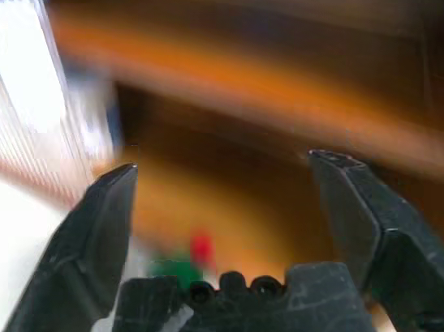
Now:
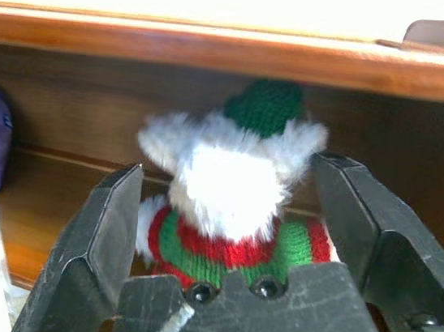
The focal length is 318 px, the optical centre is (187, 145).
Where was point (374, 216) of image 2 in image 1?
on the gripper
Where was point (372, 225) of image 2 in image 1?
on the gripper
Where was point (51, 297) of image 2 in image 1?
on the gripper
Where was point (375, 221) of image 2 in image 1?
on the gripper
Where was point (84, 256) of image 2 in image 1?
on the gripper
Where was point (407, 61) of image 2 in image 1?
out of view
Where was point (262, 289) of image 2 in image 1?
on the gripper
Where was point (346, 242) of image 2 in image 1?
on the gripper
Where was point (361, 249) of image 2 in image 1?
on the gripper
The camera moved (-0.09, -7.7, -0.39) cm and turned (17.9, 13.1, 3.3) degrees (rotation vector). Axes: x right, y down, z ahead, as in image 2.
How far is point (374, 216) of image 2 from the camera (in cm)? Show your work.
In image 1: it moves with the camera, so can't triangulate
Depth by eye ≈ 7.1 cm
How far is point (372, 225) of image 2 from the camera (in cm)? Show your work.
In image 1: it moves with the camera, so can't triangulate
Depth by eye ≈ 7.1 cm
